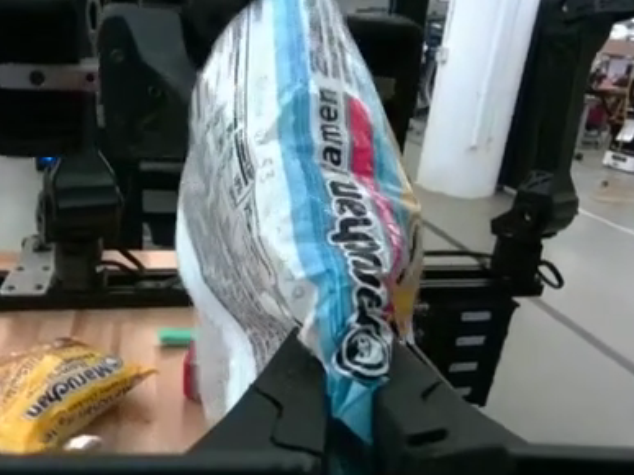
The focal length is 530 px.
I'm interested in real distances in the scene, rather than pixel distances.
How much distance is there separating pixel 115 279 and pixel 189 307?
10.3 cm

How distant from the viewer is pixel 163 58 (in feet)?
0.63

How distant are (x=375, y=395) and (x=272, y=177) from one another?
0.148 feet

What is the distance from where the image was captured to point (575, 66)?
2.282 feet

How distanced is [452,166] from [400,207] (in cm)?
474.5

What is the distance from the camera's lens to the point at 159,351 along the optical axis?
1.793ft

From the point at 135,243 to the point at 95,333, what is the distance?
1.821ft

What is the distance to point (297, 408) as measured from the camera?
6.8cm

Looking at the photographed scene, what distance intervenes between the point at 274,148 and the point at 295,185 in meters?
0.01

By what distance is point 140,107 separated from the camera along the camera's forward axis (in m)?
0.20

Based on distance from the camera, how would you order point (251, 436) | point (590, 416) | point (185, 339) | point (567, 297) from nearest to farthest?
point (251, 436) < point (185, 339) < point (590, 416) < point (567, 297)

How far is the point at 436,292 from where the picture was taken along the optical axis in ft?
2.45

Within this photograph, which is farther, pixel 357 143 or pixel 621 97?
pixel 621 97

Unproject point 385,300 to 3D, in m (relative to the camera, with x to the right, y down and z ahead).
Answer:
(0.011, 0.010, 0.085)

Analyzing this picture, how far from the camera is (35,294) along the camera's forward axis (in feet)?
1.91

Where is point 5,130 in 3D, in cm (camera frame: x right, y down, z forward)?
(-12.7, -4.4, 20.6)

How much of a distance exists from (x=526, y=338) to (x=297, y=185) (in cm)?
272.4

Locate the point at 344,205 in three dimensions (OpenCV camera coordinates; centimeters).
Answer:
(0.5, -0.6, 9.5)

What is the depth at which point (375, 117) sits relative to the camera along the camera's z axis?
0.11 metres

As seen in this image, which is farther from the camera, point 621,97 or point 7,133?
point 621,97

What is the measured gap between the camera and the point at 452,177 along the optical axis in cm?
469.9

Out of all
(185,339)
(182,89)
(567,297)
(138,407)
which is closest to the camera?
(182,89)

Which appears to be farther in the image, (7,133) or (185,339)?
(185,339)
